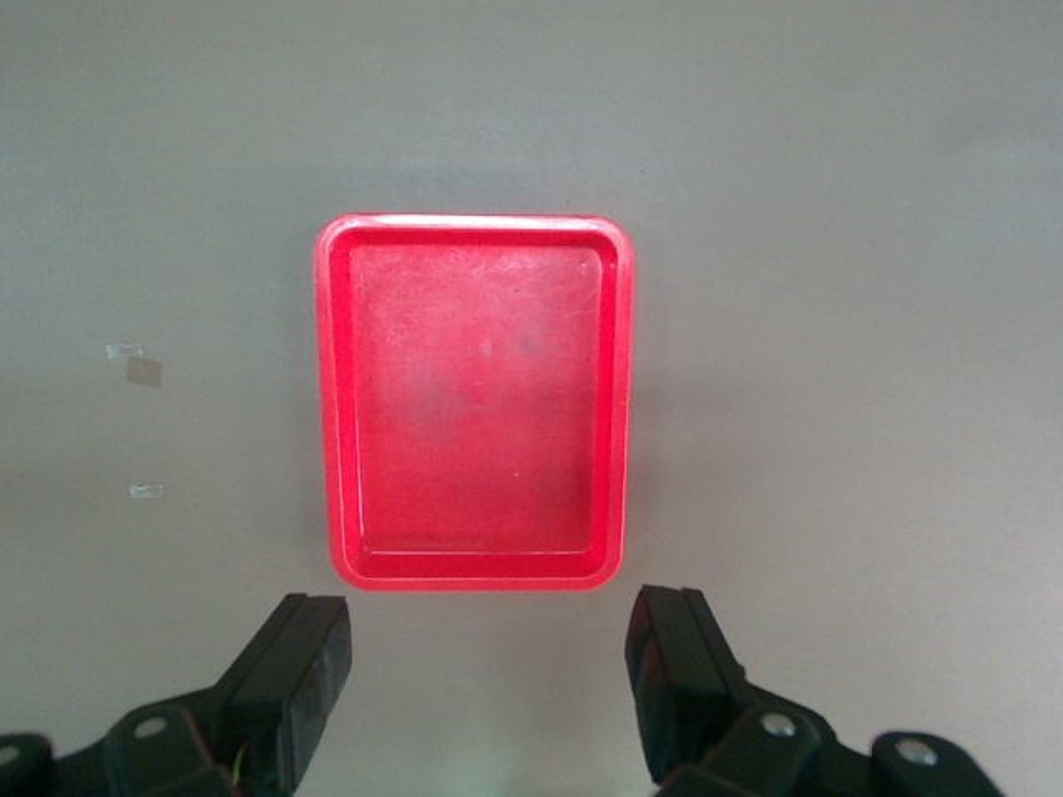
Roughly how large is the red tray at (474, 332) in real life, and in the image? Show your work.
True size ≈ 32.9 cm
Edges: (475, 216), (475, 588)
Size in the image = 588 − 216 = 372 px
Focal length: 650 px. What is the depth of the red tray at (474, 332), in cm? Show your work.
Depth = focal length × true size ÷ size in the image = 650 × 32.9 ÷ 372 = 57.5 cm
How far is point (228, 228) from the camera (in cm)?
54.6
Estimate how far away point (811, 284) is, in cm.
56.9
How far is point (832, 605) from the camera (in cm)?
63.2
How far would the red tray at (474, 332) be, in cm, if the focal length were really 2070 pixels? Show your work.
Depth = focal length × true size ÷ size in the image = 2070 × 32.9 ÷ 372 = 183.1 cm
